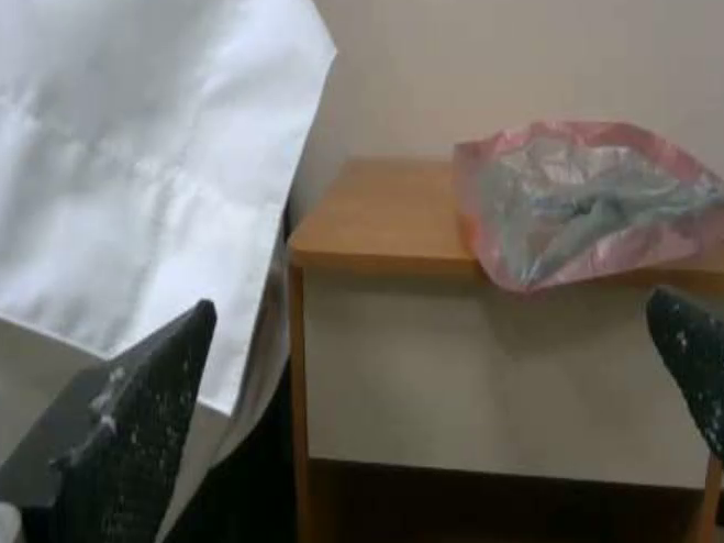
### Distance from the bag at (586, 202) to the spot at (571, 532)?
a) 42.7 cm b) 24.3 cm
a)

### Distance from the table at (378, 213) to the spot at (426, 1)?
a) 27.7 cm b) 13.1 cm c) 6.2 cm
a)

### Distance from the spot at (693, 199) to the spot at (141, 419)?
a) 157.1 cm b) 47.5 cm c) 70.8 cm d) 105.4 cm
b)

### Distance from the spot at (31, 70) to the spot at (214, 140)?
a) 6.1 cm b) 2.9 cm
a)

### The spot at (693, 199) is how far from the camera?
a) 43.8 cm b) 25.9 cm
a)

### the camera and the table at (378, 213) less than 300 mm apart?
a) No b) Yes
a)

